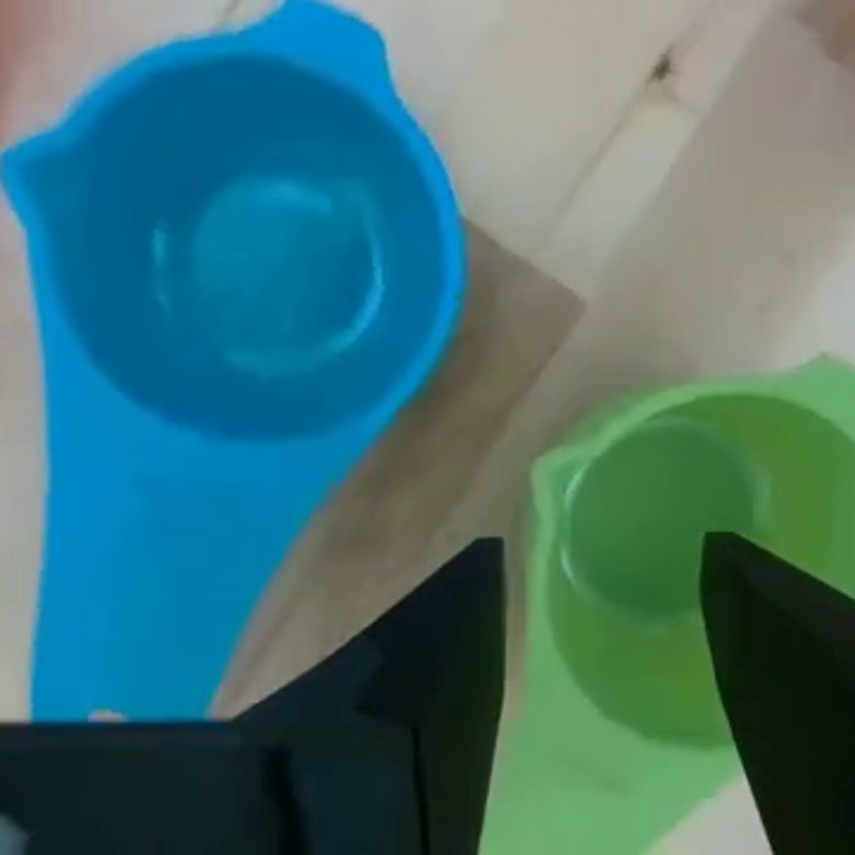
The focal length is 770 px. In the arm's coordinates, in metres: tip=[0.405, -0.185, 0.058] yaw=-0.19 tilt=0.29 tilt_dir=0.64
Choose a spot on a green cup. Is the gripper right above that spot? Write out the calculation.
Green cup: at (649, 528)
Going straight down, the gripper lands at: (526, 488)
Gap right in the picture: about 0.027 m
Gap up in the picture: about -0.009 m
Picture right, in the arm's axes = (cos(yaw), sin(yaw)) = (cos(-0.19), sin(-0.19)) = (0.982, -0.189)
Picture up, in the arm's axes = (-sin(yaw), cos(yaw)) = (0.189, 0.982)
Move = gap right * picture right + gap up * picture up = 0.027 * (0.982, -0.189) + (-0.009) * (0.189, 0.982) = (0.025, -0.014) m
Goal = tip + move = (0.405, -0.185) + (0.025, -0.014) = (0.430, -0.199) m
Distance to move = sqrt(0.025^2 + (-0.014)^2) = 0.029 m
Lined up (within 0.02 m)? 0.029 >= 0.02, so no
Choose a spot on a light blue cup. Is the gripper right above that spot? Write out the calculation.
Light blue cup: at (229, 250)
Going straight down, the gripper lands at: (526, 488)
Gap right in the picture: about -0.058 m
Gap up in the picture: about 0.049 m
Picture right, in the arm's axes = (cos(yaw), sin(yaw)) = (cos(-0.19), sin(-0.19)) = (0.982, -0.189)
Picture up, in the arm's axes = (-sin(yaw), cos(yaw)) = (0.189, 0.982)
Move = gap right * picture right + gap up * picture up = -0.058 * (0.982, -0.189) + 0.049 * (0.189, 0.982) = (-0.048, 0.059) m
Goal = tip + move = (0.405, -0.185) + (-0.048, 0.059) = (0.357, -0.126) m
Distance to move = sqrt((-0.048)^2 + 0.059^2) = 0.076 m
Lined up (within 0.02 m)? 0.076 >= 0.02, so no
